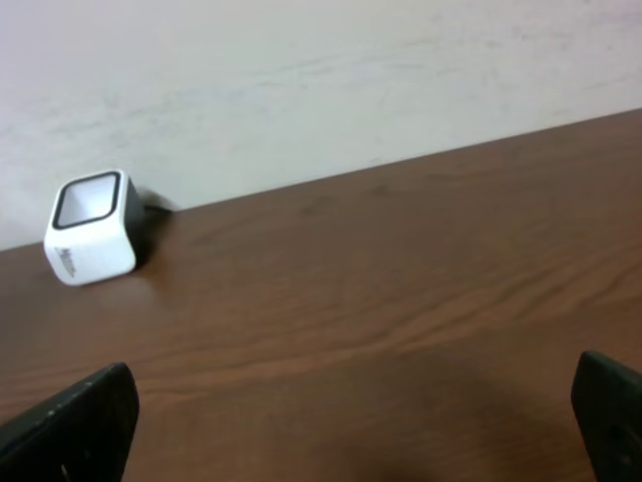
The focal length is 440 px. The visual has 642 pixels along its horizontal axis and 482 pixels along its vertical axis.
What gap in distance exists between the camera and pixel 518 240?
15.30 inches

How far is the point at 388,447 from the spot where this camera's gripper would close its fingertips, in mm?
184

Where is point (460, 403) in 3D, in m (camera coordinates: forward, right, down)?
(0.265, 0.087, 0.101)

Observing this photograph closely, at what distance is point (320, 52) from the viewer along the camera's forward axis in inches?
20.82

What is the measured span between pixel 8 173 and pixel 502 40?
0.658 metres

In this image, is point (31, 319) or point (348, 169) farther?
point (348, 169)

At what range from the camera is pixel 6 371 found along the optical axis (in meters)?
0.399

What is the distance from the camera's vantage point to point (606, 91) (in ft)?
1.852

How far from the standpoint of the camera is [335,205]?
1.727 feet

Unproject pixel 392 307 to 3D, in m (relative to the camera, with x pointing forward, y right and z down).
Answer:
(0.353, 0.059, 0.054)

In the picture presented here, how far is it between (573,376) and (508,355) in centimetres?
4.0

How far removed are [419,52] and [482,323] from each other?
36.7cm

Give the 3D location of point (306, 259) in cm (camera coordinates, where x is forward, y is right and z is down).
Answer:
(44.2, -1.3, 1.8)

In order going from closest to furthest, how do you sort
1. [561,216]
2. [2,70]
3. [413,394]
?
[413,394] → [561,216] → [2,70]

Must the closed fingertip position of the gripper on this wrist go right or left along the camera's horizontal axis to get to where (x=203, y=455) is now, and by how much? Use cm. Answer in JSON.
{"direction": "left", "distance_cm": 7.9}

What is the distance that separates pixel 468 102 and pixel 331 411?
17.71 inches

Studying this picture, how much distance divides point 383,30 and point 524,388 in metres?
0.435

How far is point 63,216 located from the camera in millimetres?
501

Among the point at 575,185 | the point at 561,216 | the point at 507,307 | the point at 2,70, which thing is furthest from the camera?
the point at 2,70

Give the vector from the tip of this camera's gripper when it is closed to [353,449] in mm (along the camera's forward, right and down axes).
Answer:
(163, 14, 89)

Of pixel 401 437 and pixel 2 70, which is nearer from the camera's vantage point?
pixel 401 437

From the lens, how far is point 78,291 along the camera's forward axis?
1.614 ft

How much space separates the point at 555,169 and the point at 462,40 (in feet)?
0.646

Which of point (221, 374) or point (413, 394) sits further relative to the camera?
point (221, 374)

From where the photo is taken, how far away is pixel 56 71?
20.85 inches

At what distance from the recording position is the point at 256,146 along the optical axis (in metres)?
0.582

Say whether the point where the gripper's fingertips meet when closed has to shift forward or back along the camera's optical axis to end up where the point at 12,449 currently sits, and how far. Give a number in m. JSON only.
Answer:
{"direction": "back", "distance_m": 0.029}
